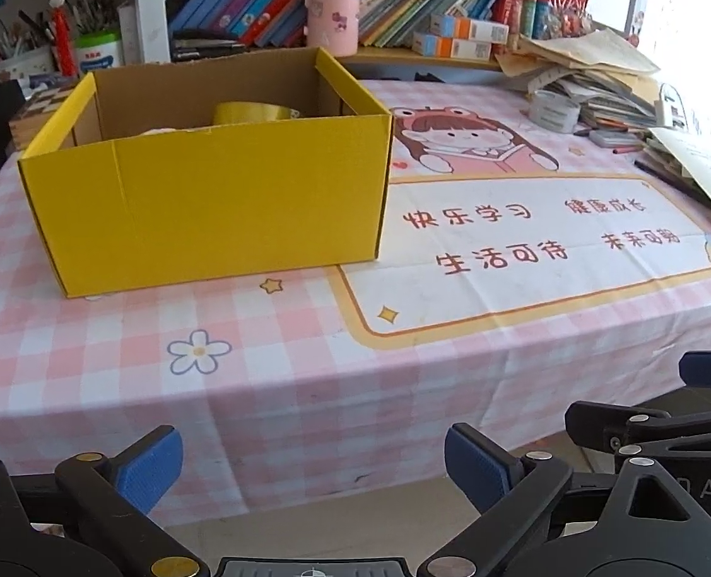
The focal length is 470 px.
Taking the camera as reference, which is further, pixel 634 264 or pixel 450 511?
pixel 450 511

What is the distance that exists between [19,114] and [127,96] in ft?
0.808

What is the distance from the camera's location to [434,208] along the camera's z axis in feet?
1.410

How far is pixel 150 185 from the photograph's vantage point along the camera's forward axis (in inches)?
10.37

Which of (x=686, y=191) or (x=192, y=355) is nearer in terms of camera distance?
(x=192, y=355)

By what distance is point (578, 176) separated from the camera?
535mm

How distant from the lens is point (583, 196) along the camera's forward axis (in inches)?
19.44

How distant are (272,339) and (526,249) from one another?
23.8 cm

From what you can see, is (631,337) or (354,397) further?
(631,337)

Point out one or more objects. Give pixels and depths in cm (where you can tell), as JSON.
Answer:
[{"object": "table", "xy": [289, 386], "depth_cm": 26.9}, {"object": "yellow box", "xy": [213, 203], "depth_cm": 28.5}, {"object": "yellow tape roll", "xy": [254, 112]}]

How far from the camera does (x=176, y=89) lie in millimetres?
413

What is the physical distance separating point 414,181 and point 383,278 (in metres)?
0.164

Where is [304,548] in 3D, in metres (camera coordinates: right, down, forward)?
(-0.094, 0.515, 0.826)

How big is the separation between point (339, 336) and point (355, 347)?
0.014 meters

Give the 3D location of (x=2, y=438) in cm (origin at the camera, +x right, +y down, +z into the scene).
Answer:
(-22.8, 9.5, 23.1)

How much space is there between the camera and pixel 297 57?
42.6 centimetres

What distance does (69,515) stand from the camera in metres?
0.076

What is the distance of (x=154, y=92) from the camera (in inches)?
16.07
